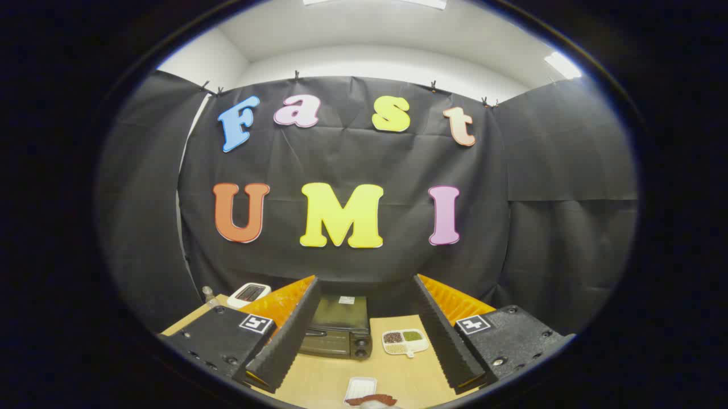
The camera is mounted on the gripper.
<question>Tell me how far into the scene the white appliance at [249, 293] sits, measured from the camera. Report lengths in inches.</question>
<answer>It's about 19.7 in away.</answer>
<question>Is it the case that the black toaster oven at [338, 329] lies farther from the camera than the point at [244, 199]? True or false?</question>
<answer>False.</answer>
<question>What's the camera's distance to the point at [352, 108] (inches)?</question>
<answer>Maybe 29.8 in.</answer>
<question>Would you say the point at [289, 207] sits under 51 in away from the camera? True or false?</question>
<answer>True.</answer>
